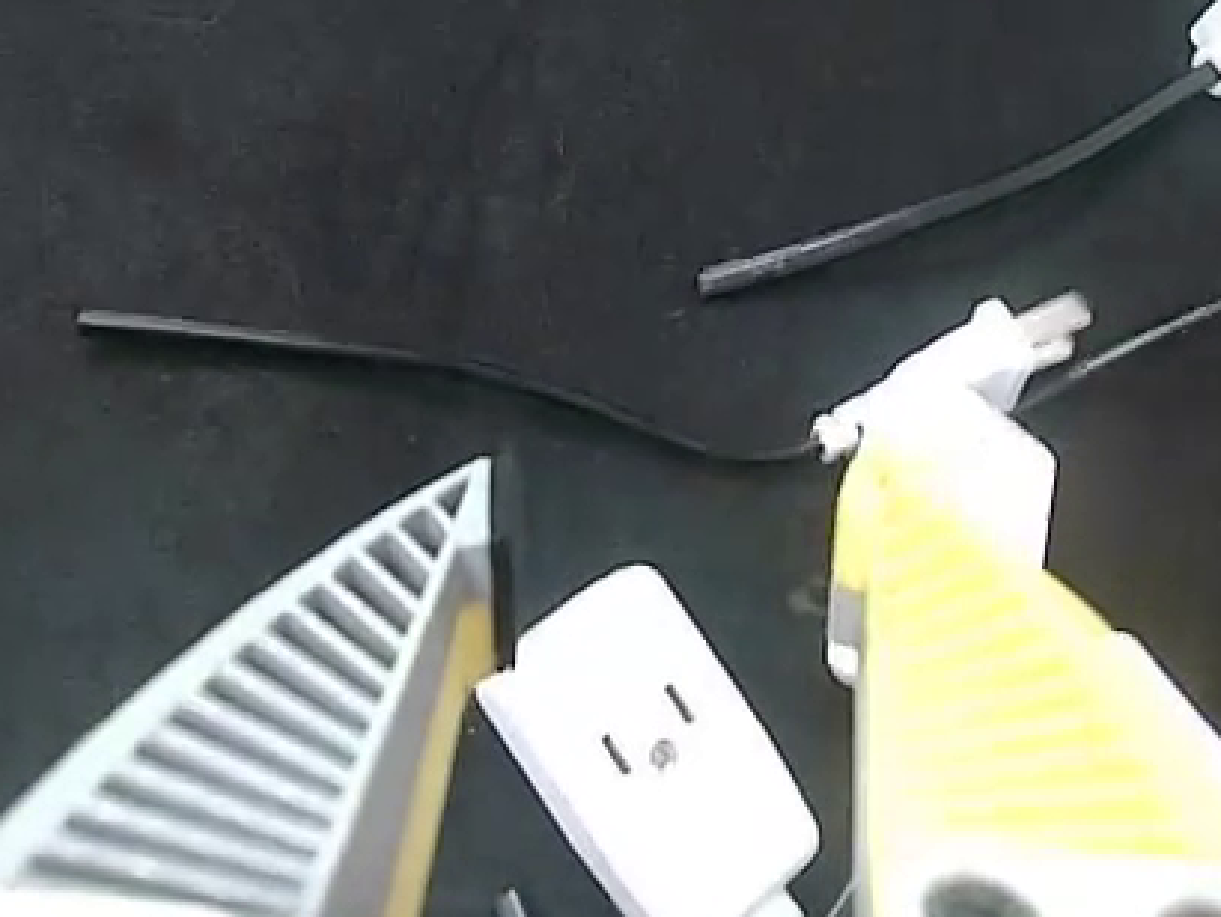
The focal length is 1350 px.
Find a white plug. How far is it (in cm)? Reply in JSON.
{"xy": [620, 713], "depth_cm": 19.1}
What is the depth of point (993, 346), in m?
0.23
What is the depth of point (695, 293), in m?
0.25
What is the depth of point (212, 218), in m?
0.24
